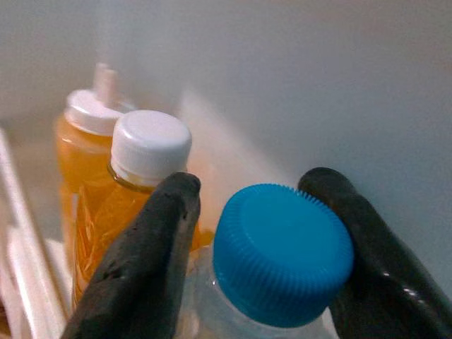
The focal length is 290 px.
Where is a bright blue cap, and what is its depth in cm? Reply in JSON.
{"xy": [283, 248], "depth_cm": 6.2}
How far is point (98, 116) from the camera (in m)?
0.15
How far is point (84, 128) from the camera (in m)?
0.15
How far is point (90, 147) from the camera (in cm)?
15.2
